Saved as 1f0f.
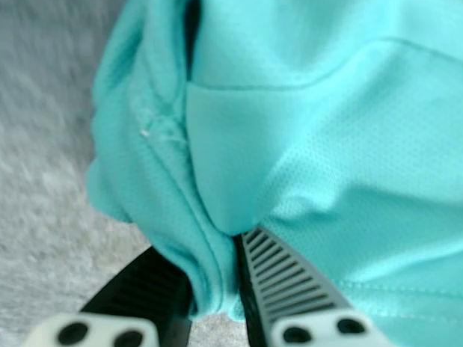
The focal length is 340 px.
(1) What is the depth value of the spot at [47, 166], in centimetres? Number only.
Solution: 11.0
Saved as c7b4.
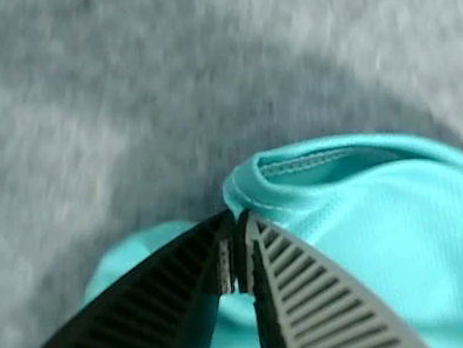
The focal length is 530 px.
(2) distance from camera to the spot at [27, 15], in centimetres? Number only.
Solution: 12.6
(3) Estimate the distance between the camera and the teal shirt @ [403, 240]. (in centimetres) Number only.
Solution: 13.8
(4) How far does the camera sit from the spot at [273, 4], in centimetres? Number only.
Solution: 12.0
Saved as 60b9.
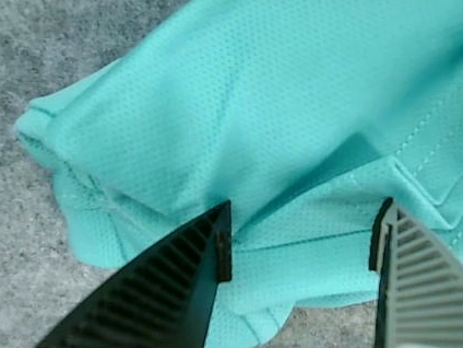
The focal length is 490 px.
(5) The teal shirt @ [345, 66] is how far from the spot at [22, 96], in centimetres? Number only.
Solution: 9.4
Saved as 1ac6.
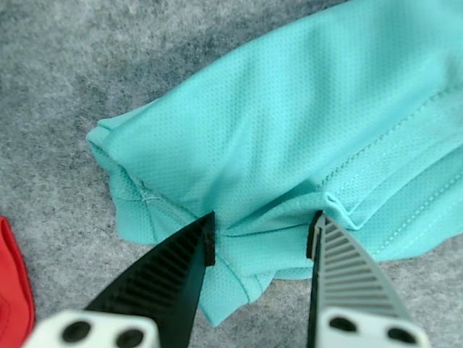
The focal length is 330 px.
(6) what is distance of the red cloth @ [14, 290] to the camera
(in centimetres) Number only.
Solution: 16.5
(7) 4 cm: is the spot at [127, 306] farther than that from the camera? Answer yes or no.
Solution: yes
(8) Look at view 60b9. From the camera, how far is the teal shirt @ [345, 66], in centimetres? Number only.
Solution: 12.0
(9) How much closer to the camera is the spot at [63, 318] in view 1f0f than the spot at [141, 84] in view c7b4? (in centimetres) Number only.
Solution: 5.8
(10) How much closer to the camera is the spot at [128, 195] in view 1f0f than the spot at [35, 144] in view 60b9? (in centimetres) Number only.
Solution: 3.9
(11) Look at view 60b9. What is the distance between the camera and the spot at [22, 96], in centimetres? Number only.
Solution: 14.8
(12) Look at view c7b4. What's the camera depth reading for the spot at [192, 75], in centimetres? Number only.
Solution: 13.0
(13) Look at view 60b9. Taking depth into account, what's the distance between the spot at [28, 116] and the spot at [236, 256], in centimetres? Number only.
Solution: 6.8
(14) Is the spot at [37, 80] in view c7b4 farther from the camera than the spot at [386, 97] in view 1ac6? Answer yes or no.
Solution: yes
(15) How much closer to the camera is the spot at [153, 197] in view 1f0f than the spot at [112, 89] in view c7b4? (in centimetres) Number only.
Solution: 3.5
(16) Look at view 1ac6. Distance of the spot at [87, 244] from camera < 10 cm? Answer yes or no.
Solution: no
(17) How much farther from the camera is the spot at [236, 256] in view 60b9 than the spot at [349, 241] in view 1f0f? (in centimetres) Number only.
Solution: 2.5
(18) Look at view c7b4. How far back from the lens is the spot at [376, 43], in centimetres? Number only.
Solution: 12.3
